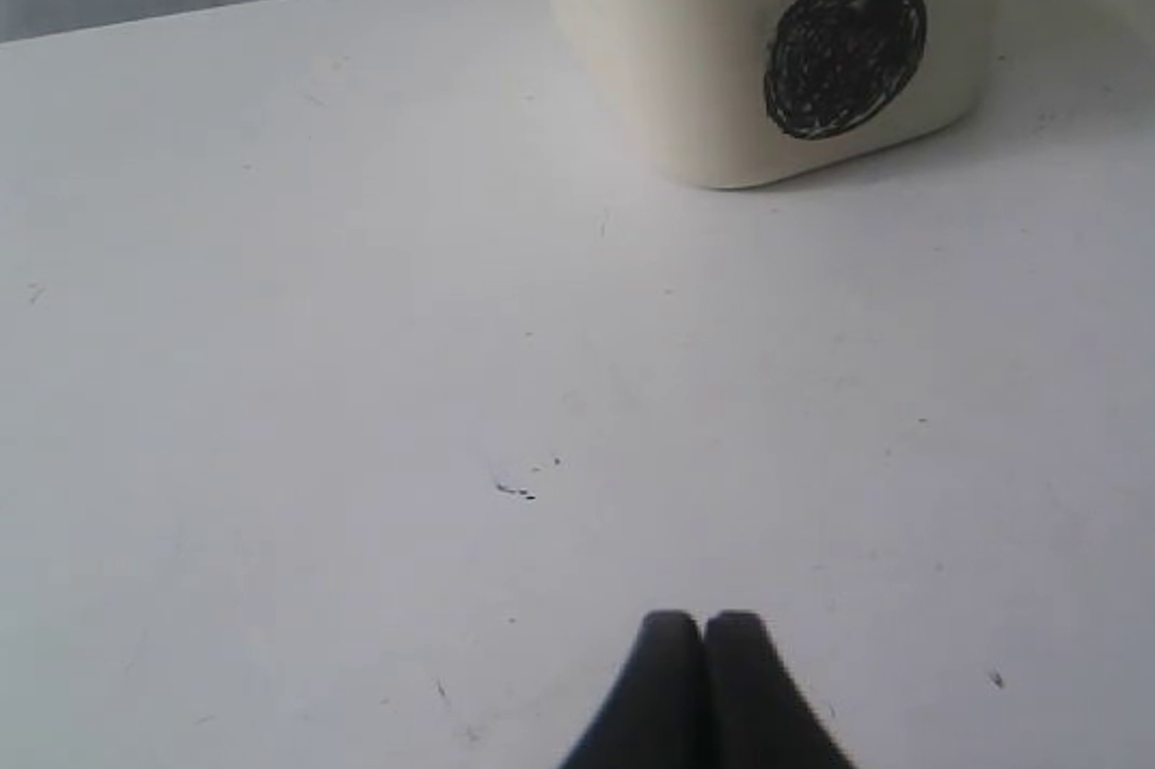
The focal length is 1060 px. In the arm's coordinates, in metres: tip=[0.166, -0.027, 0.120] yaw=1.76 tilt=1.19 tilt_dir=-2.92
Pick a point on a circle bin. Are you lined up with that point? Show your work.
Circle bin: at (650, 63)
Going straight down, the gripper lands: below the image
Error right in the image ≈ -0.019 m
Error up in the image ≈ 0.298 m
Image right, in the arm's axes = (cos(yaw), sin(yaw)) = (cos(1.76), sin(1.76)) = (-0.188, 0.982)
Image up, in the arm's axes = (-sin(yaw), cos(yaw)) = (-0.982, -0.188)
Move = error right × image right + error up × image up = -0.019 × (-0.188, 0.982) + 0.298 × (-0.982, -0.188) = (-0.289, -0.075) m
Target = tip + move = (0.166, -0.027) + (-0.289, -0.075) = (-0.123, -0.102) m
Length of the move = √((-0.289)² + (-0.075)²) = 0.299 m
Lined up (within 0.02 m)? 0.299 ≥ 0.02, so no
